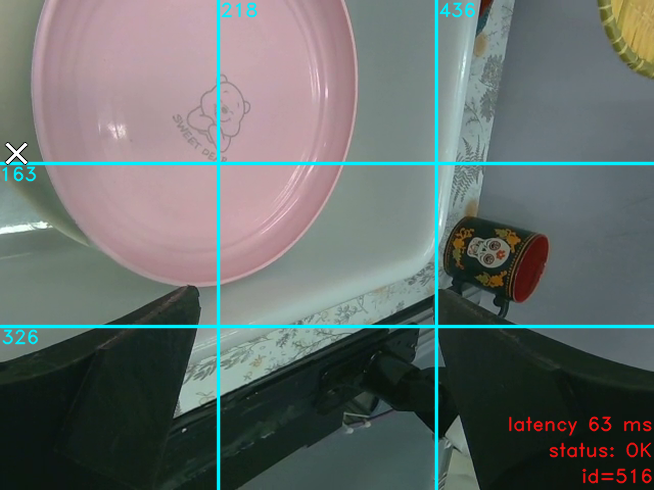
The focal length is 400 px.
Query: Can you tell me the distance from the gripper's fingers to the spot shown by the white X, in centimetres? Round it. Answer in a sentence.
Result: From the end effector fingertips to the spot shown by the white X it is 15 centimeters.
